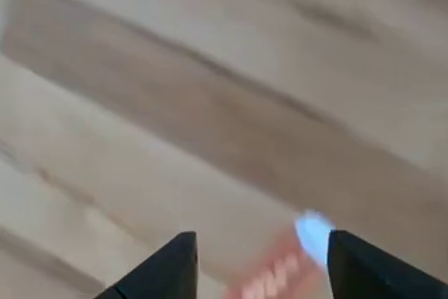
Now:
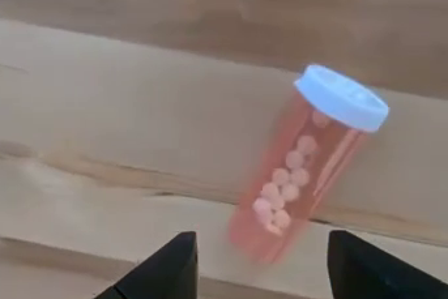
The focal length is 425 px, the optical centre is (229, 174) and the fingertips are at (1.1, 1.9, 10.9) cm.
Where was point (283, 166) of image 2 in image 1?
[271, 270]
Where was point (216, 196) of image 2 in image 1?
[215, 275]
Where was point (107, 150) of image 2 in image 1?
[151, 220]
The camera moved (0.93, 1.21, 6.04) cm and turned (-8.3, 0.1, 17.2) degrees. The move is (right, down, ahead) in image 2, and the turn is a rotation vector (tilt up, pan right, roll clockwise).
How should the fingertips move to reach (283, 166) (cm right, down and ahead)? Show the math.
Match in image 1: (271, 270)
Lens distortion: small
Corrected for the turn = (271, 270) rotated by (8.3, -0.1, -17.2) degrees = (286, 192)
Shift in y = 192 - 166 = 26 px
Pixels from centre = 192 - 174 = 18 px
Depth = (focal length · move down - pixels from centre · move ahead) / shift = (425 · 1.21 - 18 · 6.04) / 26 = (514.25 - 108.72) / 26 = 405.53 / 26 = 15.6 cm
Right of the camera = (x - centre x) · depth / focal length = (283 - 229) · 15.6 / 425 = 2.0 cm
Down from the camera = (y - centre y) · depth / focal length = (166 - 174) · 15.6 / 425 = -0.3 cm
Offset = (right, down, depth) - fingertips = (2.0, -0.3, 15.6) - (1.1, 1.9, 10.9) = (0.9, -2.2, 4.7) cm
Between the fingers? no
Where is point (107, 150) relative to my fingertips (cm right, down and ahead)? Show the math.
Match in image 1: (151, 220)
Lens distortion: small
Corrected for the turn = (151, 220) rotated by (8.3, -0.1, -17.2) degrees = (159, 180)
Shift in x = 159 - 107 = 52 px
Pixels from centre = 159 - 229 = -70 px
Depth = (focal length · move right - pixels from centre · move ahead) / shift = (425 · 0.93 - (-70) · 6.04) / 52 = (395.25 - (-422.8)) / 52 = 818.05 / 52 = 15.7 cm
Right of the camera = (x - centre x) · depth / focal length = (107 - 229) · 15.7 / 425 = -4.5 cm
Down from the camera = (y - centre y) · depth / focal length = (150 - 174) · 15.7 / 425 = -0.9 cm
Offset = (right, down, depth) - fingertips = (-4.5, -0.9, 15.7) - (1.1, 1.9, 10.9) = (-5.6, -2.8, 4.8) cm
Between the fingers? no
